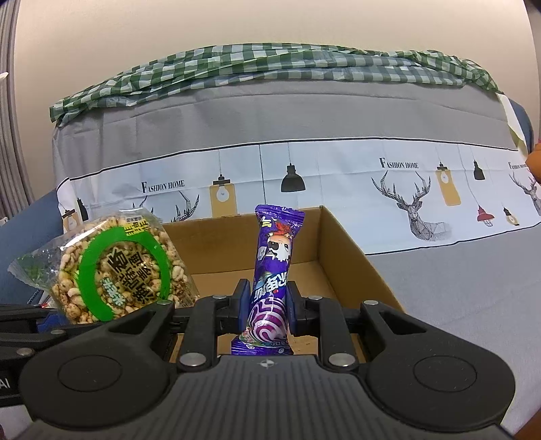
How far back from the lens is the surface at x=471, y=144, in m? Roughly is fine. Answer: About 0.61 metres from the camera.
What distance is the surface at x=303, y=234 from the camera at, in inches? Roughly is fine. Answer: 16 inches or so.
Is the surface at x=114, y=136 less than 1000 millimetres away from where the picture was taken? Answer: yes
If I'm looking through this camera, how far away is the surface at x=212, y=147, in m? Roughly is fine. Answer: Somewhere near 0.59 metres.
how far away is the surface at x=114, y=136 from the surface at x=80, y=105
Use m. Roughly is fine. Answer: Somewhere around 0.15 metres.
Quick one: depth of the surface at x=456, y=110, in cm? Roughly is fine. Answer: 61 centimetres.
